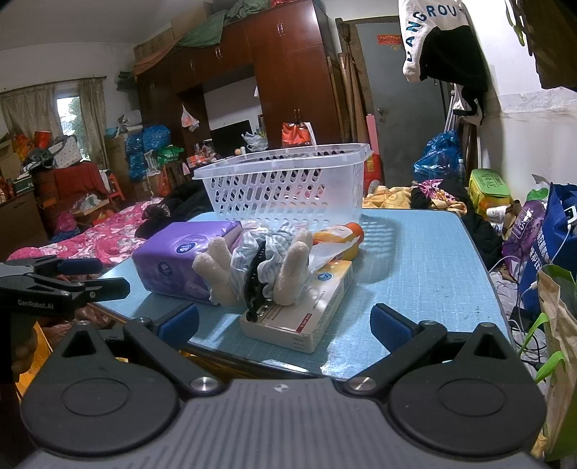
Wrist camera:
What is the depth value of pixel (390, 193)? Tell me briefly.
4.1 ft, roughly.
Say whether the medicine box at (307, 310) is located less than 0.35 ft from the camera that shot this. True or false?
False.
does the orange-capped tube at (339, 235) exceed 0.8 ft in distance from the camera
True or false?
True.
